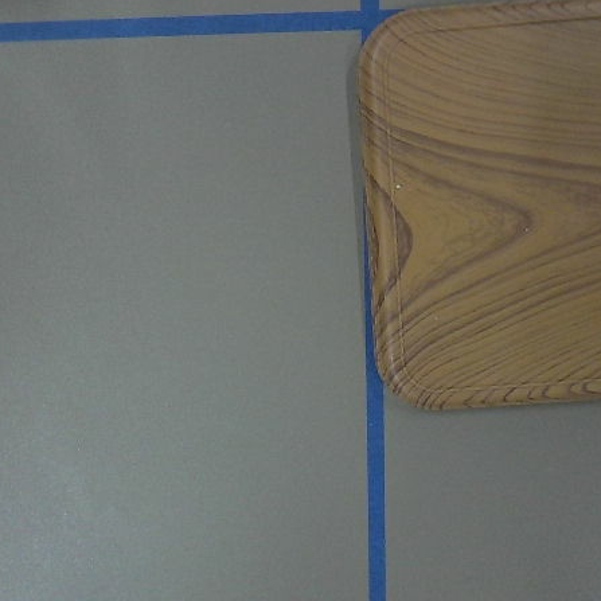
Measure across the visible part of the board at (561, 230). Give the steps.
Physical size ≈ 21.3 cm
Edges: (548, 0), (571, 400)
Size in the image = √((571 - 548)² + (400 - 0)²) = 401 px
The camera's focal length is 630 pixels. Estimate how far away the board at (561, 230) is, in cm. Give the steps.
Depth = focal length · physical size / size in the image = 630 · 21.3 / 401 = 33.5 cm
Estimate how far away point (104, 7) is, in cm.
33.9
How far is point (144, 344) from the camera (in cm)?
35.9
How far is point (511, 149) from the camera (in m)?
0.33
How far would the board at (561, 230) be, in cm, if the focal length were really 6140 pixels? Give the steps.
Depth = focal length · physical size / size in the image = 6140 · 21.3 / 401 = 326.1 cm
